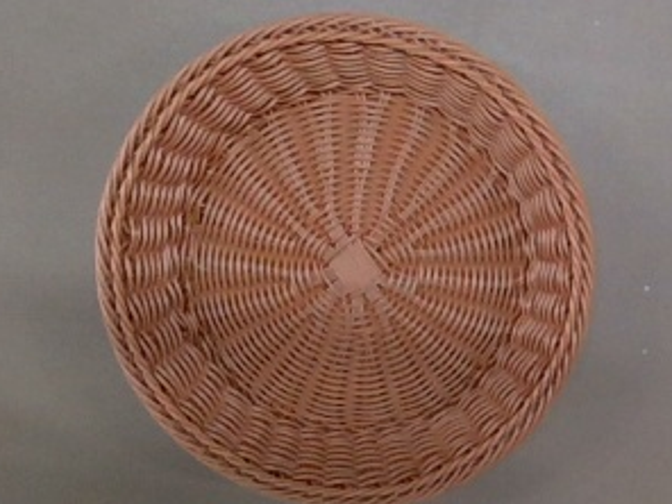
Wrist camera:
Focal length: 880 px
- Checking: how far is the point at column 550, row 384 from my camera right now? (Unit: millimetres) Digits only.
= 518
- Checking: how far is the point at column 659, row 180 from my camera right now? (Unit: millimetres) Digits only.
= 556
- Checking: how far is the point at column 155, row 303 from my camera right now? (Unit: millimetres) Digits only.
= 567
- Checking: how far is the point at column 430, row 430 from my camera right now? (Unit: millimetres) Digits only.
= 561
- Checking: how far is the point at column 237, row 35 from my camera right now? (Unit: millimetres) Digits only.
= 520
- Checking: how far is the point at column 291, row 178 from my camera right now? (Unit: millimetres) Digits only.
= 567
